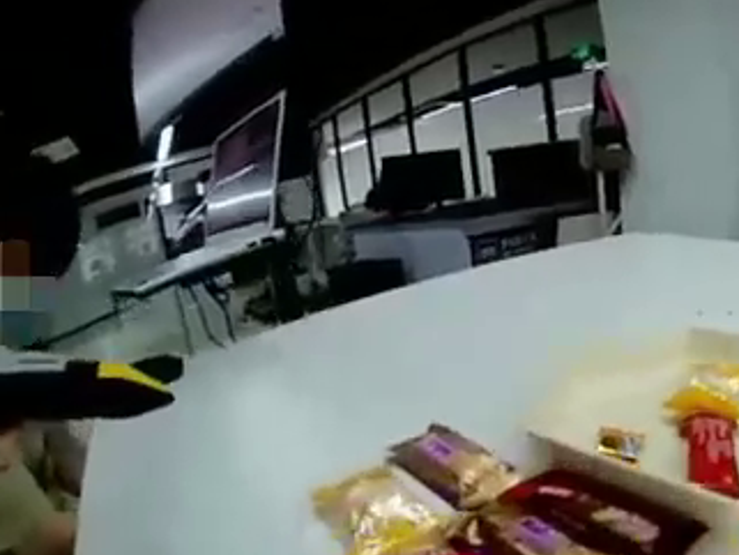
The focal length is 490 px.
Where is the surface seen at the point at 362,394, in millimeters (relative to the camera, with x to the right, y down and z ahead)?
(-7, 97, 395)

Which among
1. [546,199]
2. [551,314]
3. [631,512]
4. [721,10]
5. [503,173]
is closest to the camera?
[631,512]

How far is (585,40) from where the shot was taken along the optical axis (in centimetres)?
307.0

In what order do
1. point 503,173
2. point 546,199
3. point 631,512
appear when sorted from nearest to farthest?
point 631,512 → point 546,199 → point 503,173

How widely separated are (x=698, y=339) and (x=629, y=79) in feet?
8.379

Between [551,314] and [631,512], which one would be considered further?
[551,314]

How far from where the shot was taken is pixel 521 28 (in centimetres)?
351.5

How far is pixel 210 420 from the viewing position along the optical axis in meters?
0.416

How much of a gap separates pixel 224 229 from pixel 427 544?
86.2 cm

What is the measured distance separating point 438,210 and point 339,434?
2652 millimetres

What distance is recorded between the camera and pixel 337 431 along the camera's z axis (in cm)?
33.7

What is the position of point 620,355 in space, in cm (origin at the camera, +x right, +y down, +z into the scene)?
(17.9, 5.2, 30.9)

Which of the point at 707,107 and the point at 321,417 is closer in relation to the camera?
the point at 321,417

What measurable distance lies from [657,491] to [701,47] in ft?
8.768

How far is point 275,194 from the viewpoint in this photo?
0.777 metres

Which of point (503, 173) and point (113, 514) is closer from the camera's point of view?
point (113, 514)

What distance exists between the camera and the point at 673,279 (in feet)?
1.928

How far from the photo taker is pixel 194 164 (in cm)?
604.7

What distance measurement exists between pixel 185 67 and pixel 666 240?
106.7 centimetres

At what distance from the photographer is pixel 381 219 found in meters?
3.105

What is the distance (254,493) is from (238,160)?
0.768m

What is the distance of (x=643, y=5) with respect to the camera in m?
2.083

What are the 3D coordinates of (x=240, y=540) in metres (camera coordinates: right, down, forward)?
(-0.079, 0.137, 0.232)
